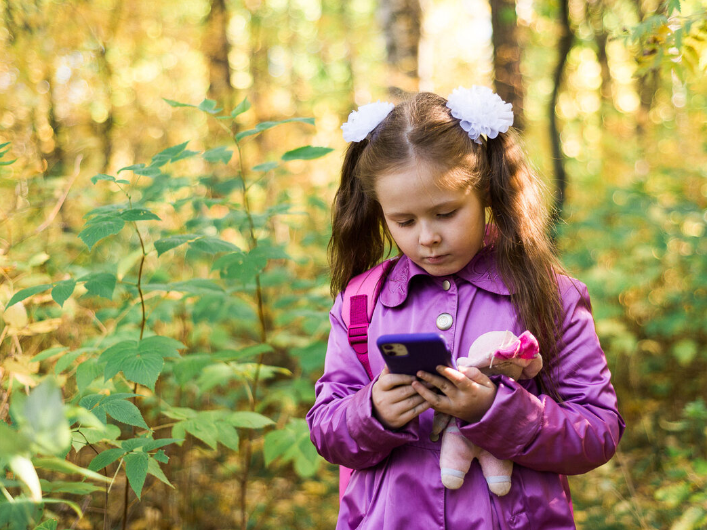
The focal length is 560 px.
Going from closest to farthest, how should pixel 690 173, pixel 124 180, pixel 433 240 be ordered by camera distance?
1. pixel 433 240
2. pixel 124 180
3. pixel 690 173

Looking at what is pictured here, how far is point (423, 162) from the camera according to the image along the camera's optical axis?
1530 mm

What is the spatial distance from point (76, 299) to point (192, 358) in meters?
1.49

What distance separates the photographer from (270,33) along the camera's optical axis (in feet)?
35.7

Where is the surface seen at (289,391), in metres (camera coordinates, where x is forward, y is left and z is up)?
(3.25, 0.37, -0.73)

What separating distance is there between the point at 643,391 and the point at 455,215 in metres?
4.02

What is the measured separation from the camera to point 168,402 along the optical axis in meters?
3.77

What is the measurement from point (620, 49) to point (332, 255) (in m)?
12.8

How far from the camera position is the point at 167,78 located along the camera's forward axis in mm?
7638

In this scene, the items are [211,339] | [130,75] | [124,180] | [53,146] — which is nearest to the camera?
[124,180]

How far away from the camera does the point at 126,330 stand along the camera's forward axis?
238cm

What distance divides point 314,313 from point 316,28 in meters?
12.5

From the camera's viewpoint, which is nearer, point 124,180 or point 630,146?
point 124,180

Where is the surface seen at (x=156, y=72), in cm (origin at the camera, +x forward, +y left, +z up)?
(782, 271, 265)

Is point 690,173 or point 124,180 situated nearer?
point 124,180

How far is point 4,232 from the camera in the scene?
12.4 ft

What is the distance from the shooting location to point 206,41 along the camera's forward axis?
7.48 m

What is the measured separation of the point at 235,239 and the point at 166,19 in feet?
10.3

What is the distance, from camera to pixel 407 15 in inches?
185

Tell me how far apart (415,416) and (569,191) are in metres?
5.43

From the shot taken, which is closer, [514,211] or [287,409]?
[514,211]

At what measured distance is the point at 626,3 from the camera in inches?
319

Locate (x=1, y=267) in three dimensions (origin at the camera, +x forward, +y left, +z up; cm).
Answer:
(231, 144, -1)
